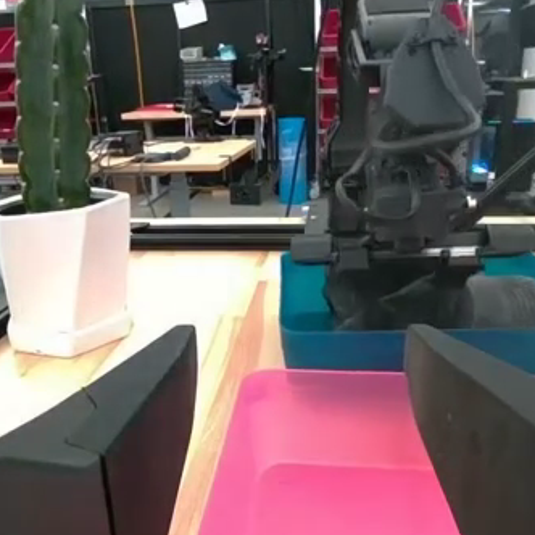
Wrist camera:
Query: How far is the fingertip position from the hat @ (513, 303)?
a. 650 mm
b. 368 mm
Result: b. 368 mm
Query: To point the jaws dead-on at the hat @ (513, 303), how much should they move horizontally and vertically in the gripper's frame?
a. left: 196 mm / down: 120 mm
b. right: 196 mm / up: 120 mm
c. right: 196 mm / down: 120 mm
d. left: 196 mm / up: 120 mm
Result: c. right: 196 mm / down: 120 mm
